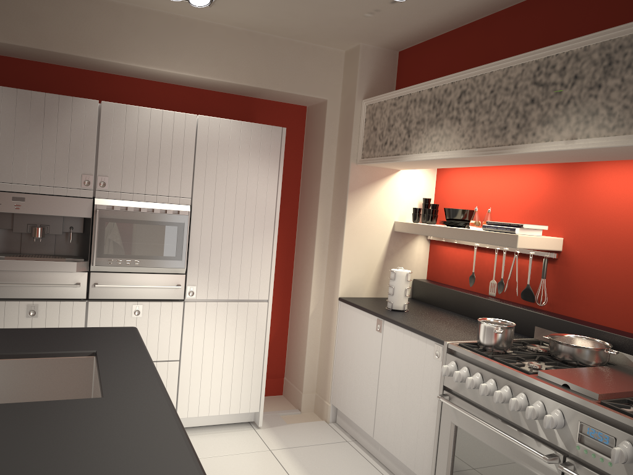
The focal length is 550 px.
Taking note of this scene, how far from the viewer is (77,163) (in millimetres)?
3474

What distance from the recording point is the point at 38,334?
8.15 ft

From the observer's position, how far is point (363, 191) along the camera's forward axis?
14.3 ft

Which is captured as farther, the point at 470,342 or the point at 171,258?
the point at 171,258

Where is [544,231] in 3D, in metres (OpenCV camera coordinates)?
(1.48, -0.02, 3.56)

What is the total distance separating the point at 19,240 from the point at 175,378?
4.53ft

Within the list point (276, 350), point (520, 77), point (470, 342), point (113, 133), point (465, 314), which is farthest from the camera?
point (276, 350)

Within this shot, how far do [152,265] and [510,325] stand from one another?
2293 mm

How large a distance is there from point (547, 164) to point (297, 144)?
2.14m

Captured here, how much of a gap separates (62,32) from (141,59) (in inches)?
20.4

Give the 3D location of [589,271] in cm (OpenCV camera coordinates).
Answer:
(161, 22, 324)

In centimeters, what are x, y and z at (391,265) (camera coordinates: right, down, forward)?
(62, 26, 454)

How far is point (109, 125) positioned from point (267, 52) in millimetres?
1378

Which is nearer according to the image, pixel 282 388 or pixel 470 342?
pixel 470 342

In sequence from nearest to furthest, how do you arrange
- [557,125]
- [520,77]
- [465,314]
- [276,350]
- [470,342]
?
[557,125]
[520,77]
[470,342]
[465,314]
[276,350]

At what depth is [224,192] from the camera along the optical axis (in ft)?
12.7

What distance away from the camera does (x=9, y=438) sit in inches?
57.4

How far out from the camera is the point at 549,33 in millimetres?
2998

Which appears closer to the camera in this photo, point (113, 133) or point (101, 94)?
point (113, 133)

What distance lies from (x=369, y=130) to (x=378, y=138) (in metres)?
0.15

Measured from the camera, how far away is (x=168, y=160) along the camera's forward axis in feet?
12.1

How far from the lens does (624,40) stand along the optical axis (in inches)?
89.8

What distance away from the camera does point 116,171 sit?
3572 millimetres
